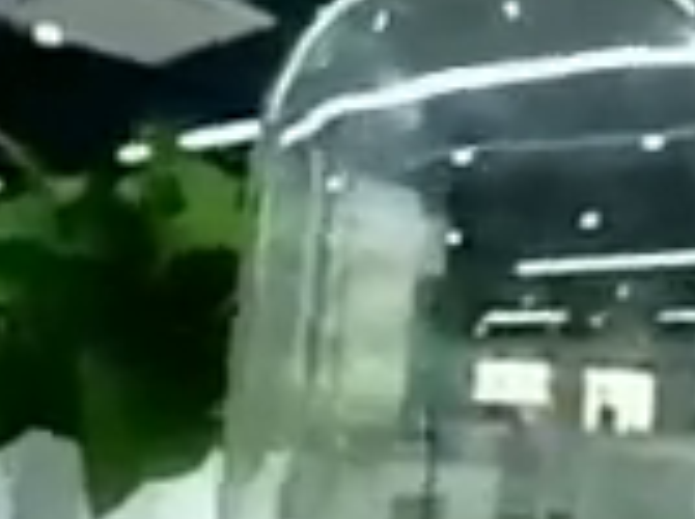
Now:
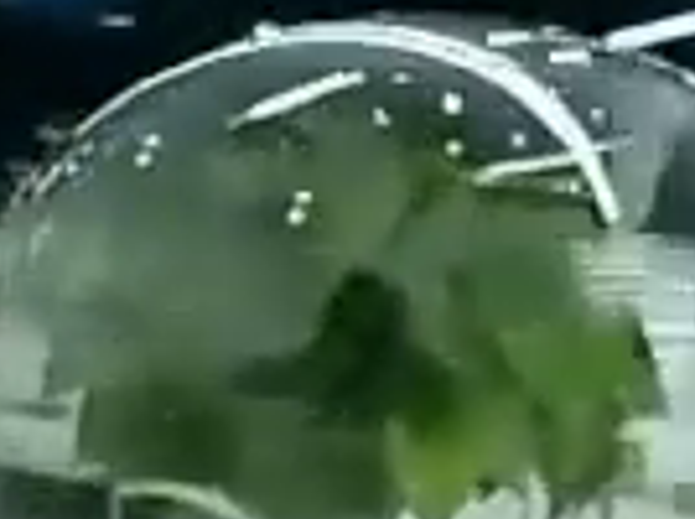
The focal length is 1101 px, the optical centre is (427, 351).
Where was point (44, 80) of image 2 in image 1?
out of view
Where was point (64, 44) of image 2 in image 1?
out of view
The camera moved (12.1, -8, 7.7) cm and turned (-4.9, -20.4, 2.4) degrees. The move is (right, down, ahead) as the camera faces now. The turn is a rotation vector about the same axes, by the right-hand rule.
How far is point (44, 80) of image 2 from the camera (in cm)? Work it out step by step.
Same point in image 1: out of view, so can't triangulate
Estimated depth ≈ 526.1 cm
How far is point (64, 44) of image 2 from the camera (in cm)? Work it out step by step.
Same point in image 1: out of view, so can't triangulate
Estimated depth ≈ 523.3 cm
